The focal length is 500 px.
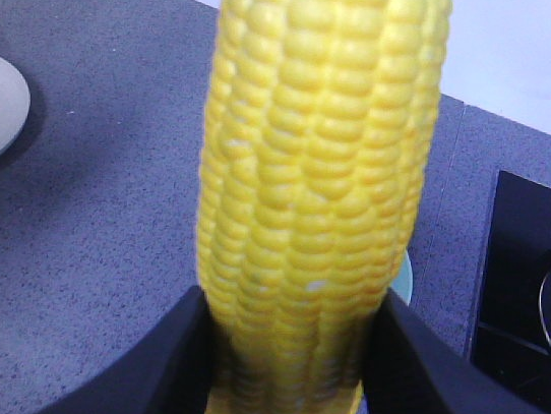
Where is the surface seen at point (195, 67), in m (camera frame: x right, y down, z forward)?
(-0.094, -0.166, 0.599)

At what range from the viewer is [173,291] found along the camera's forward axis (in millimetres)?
433

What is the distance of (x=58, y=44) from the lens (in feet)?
1.945

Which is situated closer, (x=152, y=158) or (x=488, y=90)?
(x=152, y=158)

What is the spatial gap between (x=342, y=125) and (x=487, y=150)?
561 millimetres

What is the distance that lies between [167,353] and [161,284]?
359 millimetres

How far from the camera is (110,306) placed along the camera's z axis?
1.375 ft

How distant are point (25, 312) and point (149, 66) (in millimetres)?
312

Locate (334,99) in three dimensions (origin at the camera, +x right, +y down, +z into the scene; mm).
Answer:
(9, -17, 78)

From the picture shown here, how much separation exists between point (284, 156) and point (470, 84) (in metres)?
0.590

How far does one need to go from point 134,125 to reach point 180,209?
0.119m

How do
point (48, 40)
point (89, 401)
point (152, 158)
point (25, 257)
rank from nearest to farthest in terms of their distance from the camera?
point (89, 401)
point (25, 257)
point (152, 158)
point (48, 40)

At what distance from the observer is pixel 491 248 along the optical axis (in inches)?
19.78

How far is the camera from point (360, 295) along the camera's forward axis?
0.099m

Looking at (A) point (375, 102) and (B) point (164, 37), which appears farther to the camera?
(B) point (164, 37)

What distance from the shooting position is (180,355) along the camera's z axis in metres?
0.089

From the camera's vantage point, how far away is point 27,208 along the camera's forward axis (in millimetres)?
465

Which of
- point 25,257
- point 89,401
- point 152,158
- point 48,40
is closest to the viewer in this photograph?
point 89,401

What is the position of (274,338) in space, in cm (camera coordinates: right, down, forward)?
(0.0, 2.4, 9.1)

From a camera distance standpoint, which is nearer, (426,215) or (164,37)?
(426,215)

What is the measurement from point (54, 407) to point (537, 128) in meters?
0.662

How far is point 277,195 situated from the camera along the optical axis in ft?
0.282

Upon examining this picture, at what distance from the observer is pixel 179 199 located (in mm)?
488
